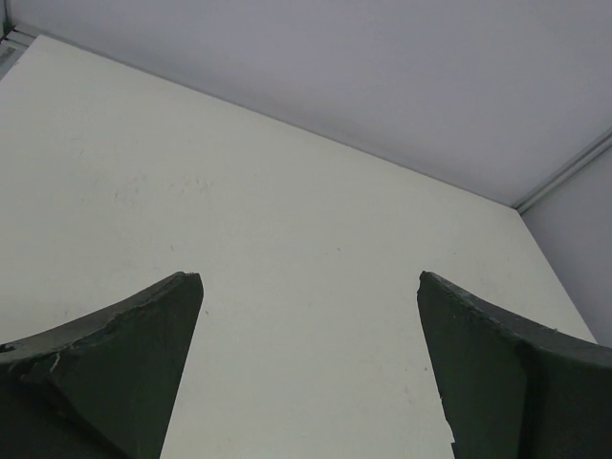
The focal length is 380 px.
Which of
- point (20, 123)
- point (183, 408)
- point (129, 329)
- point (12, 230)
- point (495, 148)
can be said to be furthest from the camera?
point (495, 148)

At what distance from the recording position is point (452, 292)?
4.53 inches

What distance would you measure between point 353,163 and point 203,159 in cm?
31.4

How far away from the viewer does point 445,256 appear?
0.70m

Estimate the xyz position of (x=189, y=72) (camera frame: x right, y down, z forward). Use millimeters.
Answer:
(-207, -286, 661)

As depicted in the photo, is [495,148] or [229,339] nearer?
[229,339]

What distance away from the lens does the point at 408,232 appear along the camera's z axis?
0.69m

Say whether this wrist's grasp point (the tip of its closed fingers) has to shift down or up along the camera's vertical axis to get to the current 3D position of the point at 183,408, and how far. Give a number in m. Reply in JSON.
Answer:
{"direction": "down", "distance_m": 0.145}

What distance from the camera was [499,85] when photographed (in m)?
0.74

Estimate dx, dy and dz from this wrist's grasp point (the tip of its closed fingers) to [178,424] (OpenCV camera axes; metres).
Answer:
(-0.116, 0.154, 0.187)

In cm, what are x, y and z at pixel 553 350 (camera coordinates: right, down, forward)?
(4.8, 2.3, 7.2)

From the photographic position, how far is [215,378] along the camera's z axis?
376mm

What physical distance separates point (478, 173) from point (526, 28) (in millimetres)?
342

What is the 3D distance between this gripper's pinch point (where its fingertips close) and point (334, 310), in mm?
363

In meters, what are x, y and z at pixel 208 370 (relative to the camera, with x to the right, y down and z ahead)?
(-0.099, 0.139, 0.378)

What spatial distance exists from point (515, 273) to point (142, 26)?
2.757 feet

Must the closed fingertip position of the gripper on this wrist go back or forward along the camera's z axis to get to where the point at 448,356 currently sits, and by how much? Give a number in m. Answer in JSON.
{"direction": "back", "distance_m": 0.036}

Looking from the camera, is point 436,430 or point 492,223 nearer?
point 436,430

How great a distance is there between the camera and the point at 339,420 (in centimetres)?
40.9

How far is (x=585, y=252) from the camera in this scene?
0.86m

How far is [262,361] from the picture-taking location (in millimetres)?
410

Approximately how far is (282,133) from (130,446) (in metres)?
0.66

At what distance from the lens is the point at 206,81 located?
0.68 meters

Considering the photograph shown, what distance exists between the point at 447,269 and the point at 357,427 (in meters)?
0.37

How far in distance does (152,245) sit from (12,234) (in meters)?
0.13

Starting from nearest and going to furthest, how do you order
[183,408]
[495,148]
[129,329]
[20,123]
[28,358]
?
1. [28,358]
2. [129,329]
3. [183,408]
4. [20,123]
5. [495,148]

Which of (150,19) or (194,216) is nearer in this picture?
(194,216)
